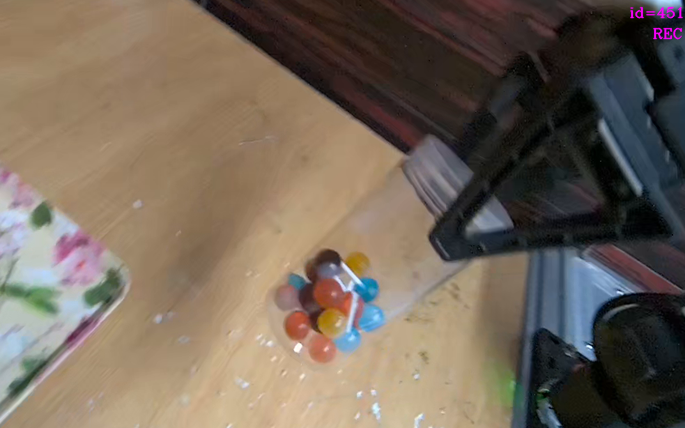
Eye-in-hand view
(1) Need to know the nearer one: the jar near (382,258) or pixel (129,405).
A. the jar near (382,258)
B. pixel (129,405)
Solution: A. the jar near (382,258)
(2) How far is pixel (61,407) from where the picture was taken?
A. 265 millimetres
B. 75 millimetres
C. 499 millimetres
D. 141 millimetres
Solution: A. 265 millimetres
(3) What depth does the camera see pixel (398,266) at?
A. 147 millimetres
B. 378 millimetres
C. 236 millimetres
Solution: C. 236 millimetres
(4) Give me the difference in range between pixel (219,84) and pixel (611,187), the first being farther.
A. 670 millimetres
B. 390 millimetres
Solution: B. 390 millimetres
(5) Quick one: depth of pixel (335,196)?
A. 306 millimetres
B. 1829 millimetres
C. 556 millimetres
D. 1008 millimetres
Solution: C. 556 millimetres
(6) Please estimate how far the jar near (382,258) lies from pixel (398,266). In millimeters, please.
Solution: 8 millimetres
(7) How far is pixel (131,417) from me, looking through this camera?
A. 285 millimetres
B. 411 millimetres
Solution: A. 285 millimetres
